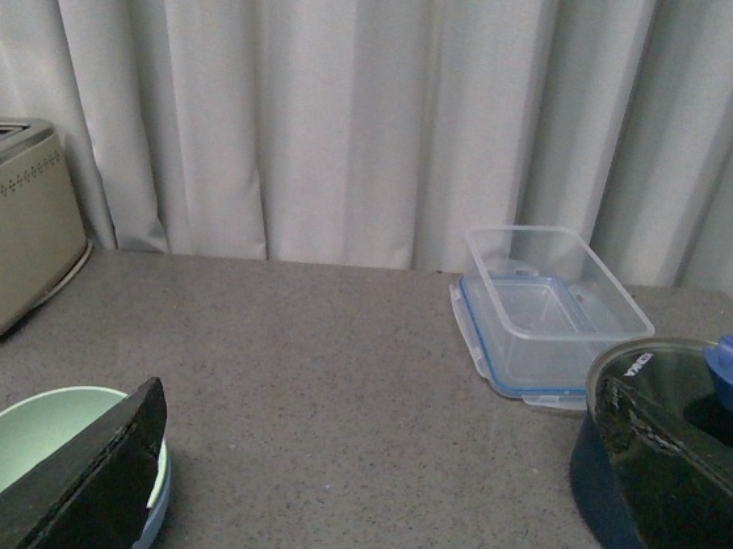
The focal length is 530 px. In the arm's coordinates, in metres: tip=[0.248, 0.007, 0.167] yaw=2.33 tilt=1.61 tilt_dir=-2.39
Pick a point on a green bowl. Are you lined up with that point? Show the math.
Green bowl: at (25, 434)
Going straight down, the gripper lands: below the picture
Gap right in the picture ≈ -0.225 m
Gap up in the picture ≈ 0.190 m
Picture right, in the arm's axes = (cos(yaw), sin(yaw)) = (cos(2.33), sin(2.33)) = (-0.688, 0.725)
Picture up, in the arm's axes = (-sin(yaw), cos(yaw)) = (-0.725, -0.688)
Move = gap right × picture right + gap up × picture up = -0.225 × (-0.688, 0.725) + 0.190 × (-0.725, -0.688) = (0.017, -0.294) m
New position = tip + move = (0.248, 0.007) + (0.017, -0.294) = (0.265, -0.287) m
Length of the move = √(0.017² + (-0.294)²) = 0.294 m
Lined up (within 0.02 m)? 0.294 ≥ 0.02, so no
